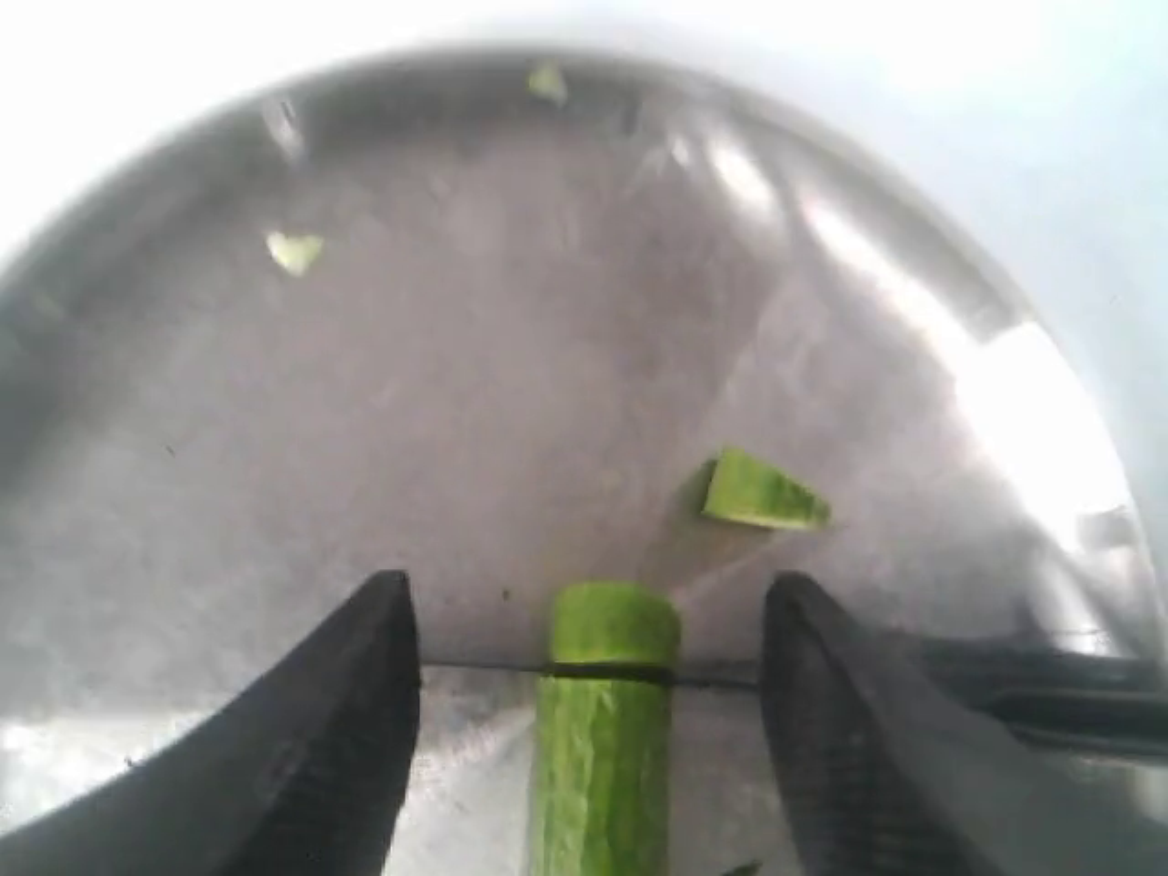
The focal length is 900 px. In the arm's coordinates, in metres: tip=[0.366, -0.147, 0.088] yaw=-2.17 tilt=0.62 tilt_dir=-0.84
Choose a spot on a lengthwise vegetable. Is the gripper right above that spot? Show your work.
Lengthwise vegetable: pixel (603, 749)
Going straight down, the gripper lands at: (532, 630)
Offset right in the picture ≈ 0.010 m
Offset up in the picture ≈ -0.020 m
Picture right, in the arm's axes = (cos(yaw), sin(yaw)) = (cos(-2.17), sin(-2.17)) = (-0.564, -0.826)
Picture up, in the arm's axes = (-sin(yaw), cos(yaw)) = (0.826, -0.564)
Move = offset right × picture right + offset up × picture up = 0.010 × (-0.564, -0.826) + (-0.020) × (0.826, -0.564) = (-0.022, 0.003) m
New position = tip + move = (0.366, -0.147) + (-0.022, 0.003) = (0.344, -0.144) m
Length of the move = √((-0.022)² + 0.003²) = 0.022 m
Lined up (within 0.02 m)? 0.022 ≥ 0.02, so no
